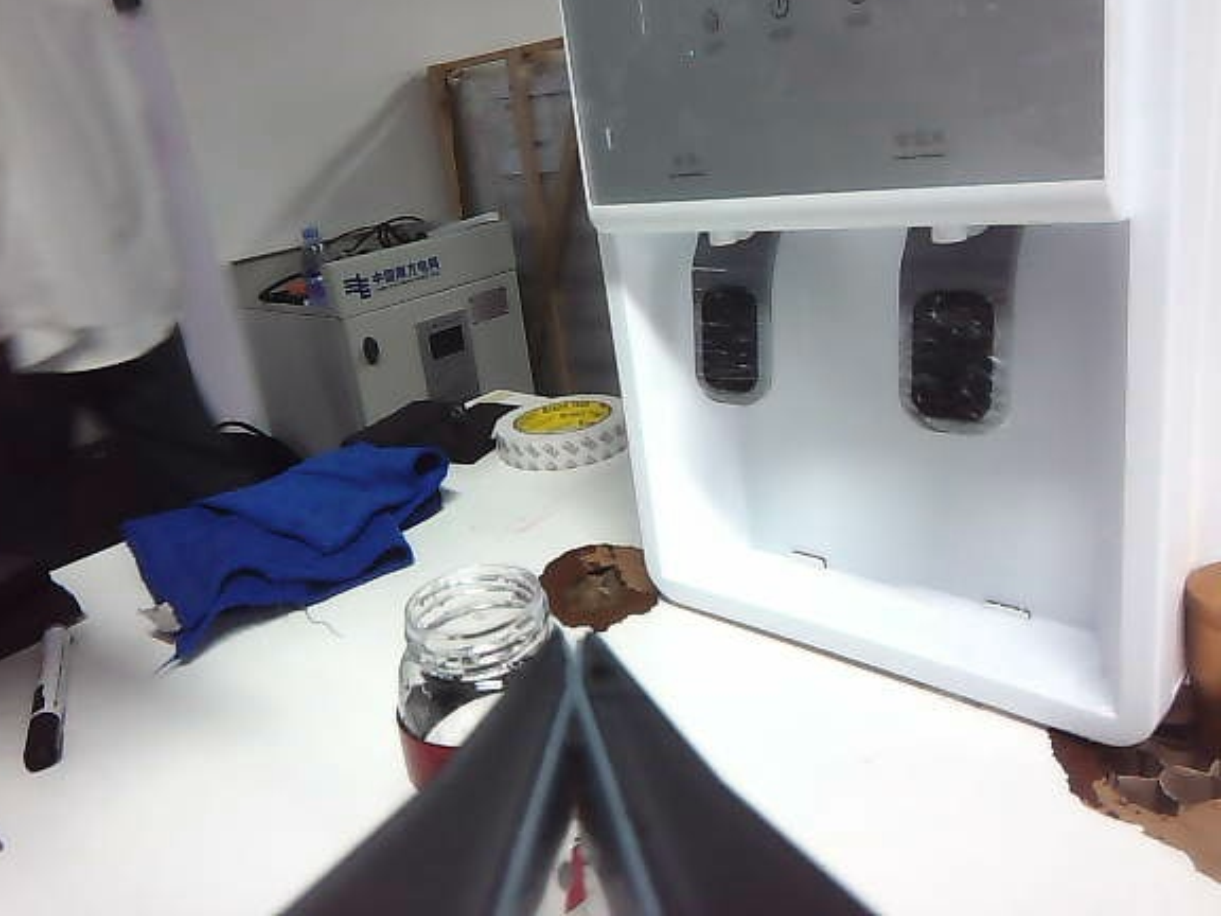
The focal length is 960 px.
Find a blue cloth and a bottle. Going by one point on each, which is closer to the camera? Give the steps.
Blue cloth: at (291, 522), depth ≈ 67.3 cm
Bottle: at (475, 641), depth ≈ 28.8 cm
Compare the depths: 28.8 < 67.3
Closer: bottle
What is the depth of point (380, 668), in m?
0.52
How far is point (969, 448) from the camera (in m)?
0.42
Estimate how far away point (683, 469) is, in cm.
50.8
